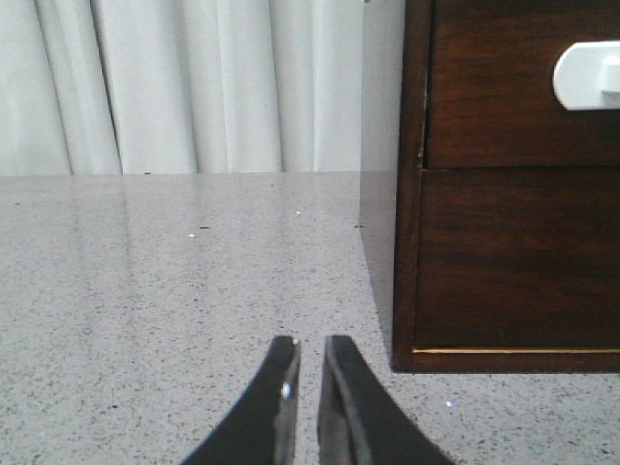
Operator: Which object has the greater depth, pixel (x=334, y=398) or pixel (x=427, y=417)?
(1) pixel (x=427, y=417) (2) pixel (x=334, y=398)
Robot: (1)
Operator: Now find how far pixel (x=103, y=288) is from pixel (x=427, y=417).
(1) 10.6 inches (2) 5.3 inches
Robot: (1)
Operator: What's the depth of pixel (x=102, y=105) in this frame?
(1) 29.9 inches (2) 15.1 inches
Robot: (1)
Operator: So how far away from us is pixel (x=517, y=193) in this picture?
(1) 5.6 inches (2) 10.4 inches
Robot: (2)
